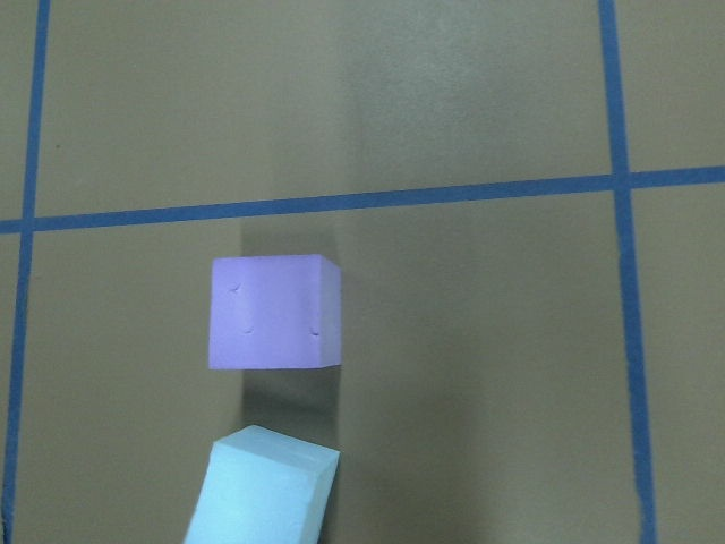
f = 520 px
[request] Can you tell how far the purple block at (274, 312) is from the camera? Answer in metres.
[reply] 0.28 metres
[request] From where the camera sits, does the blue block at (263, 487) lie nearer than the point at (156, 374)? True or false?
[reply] true
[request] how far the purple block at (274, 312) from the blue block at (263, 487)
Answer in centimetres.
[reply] 9 centimetres
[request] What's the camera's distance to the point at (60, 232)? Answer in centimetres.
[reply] 37 centimetres
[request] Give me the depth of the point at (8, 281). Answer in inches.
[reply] 15 inches
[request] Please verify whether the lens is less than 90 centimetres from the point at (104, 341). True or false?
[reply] true
